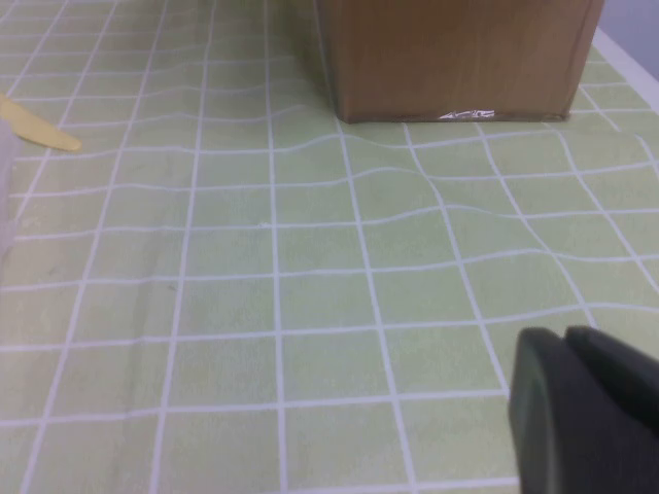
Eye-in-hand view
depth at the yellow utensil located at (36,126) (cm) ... 43
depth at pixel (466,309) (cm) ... 30
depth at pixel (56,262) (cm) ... 33
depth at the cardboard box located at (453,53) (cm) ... 40
